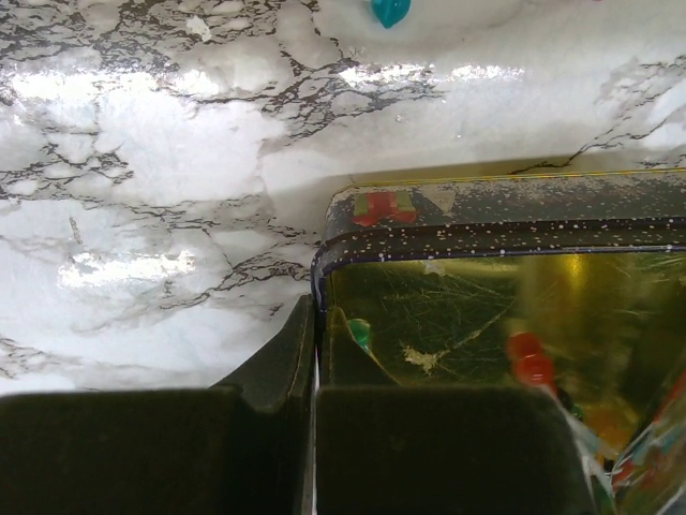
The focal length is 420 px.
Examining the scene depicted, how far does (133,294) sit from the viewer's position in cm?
17.3

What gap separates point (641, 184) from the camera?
14.2 centimetres

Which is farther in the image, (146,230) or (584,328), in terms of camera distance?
(584,328)

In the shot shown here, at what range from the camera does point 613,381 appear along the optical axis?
20.2 cm

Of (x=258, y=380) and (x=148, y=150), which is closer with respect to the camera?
(x=258, y=380)

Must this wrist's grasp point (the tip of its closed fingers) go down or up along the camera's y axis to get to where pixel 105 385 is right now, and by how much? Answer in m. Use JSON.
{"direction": "down", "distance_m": 0.036}

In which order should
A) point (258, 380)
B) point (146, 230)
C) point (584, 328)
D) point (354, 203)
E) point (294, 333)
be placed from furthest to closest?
point (584, 328)
point (146, 230)
point (354, 203)
point (294, 333)
point (258, 380)

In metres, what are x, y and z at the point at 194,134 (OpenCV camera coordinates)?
(-0.056, -0.047, 0.154)

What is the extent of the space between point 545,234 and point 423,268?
68mm

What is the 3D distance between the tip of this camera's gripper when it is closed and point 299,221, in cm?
4.6

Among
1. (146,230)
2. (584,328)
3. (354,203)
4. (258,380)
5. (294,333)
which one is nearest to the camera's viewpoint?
(258,380)

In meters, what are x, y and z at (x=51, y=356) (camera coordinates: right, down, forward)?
(-0.125, 0.040, 0.177)

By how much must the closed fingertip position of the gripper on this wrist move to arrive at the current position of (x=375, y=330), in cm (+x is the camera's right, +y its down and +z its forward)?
(1.9, 1.1, 3.4)

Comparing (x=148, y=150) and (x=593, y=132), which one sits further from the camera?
(x=593, y=132)

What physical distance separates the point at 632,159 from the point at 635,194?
2.96 inches

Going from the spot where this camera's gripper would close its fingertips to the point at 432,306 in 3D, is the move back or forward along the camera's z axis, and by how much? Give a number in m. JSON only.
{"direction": "forward", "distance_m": 0.036}

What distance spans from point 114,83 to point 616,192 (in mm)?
173

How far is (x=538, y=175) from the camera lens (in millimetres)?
178

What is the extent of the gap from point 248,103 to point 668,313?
0.674 feet

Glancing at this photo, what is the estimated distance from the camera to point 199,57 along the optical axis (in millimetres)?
145

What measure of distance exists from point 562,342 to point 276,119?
0.536 ft

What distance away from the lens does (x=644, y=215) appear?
0.398ft

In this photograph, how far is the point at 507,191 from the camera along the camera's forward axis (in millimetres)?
143

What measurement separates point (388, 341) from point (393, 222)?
0.077 meters

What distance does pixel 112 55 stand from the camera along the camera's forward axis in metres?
0.140

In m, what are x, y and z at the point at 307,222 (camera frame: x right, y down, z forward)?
(-0.016, -0.017, 0.175)

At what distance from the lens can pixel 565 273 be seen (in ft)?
0.618
